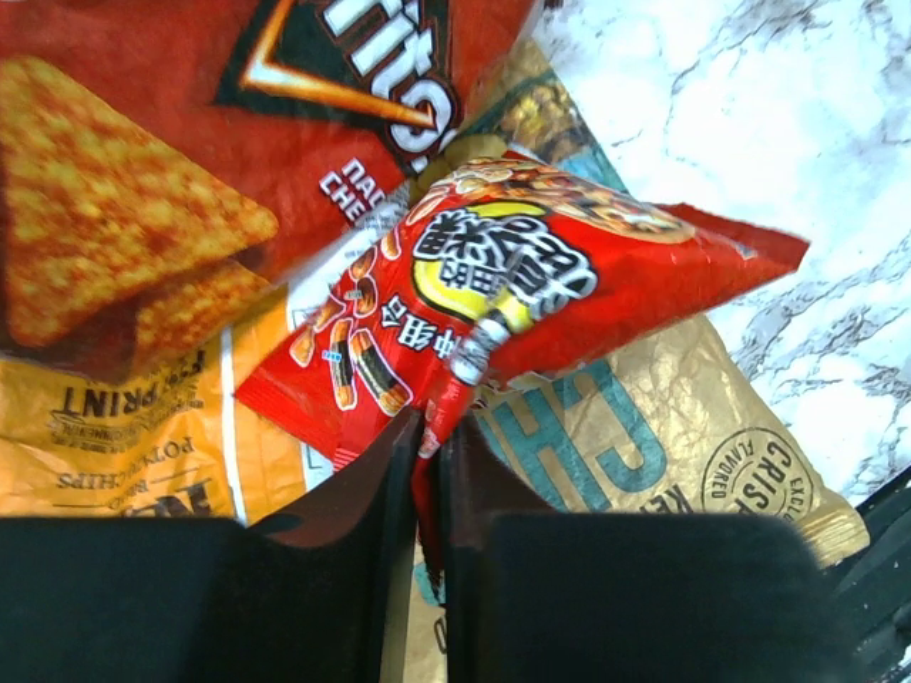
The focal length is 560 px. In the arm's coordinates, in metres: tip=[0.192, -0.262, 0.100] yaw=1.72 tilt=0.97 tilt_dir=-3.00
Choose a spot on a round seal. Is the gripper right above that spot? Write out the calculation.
Round seal: pixel (755, 473)
Where the gripper would land: (433, 418)
Gap right in the picture ≈ 0.114 m
Gap up in the picture ≈ -0.021 m
Picture right, in the arm's axes = (cos(yaw), sin(yaw)) = (cos(1.72), sin(1.72)) = (-0.149, 0.989)
Picture up, in the arm's axes = (-sin(yaw), cos(yaw)) = (-0.989, -0.149)
Move = gap right × picture right + gap up × picture up = 0.114 × (-0.149, 0.989) + (-0.021) × (-0.989, -0.149) = (0.004, 0.116) m
New position = tip + move = (0.192, -0.262) + (0.004, 0.116) = (0.196, -0.146) m
Length of the move = √(0.004² + 0.116²) = 0.116 m
Lined up (within 0.02 m)? 0.116 ≥ 0.02, so no
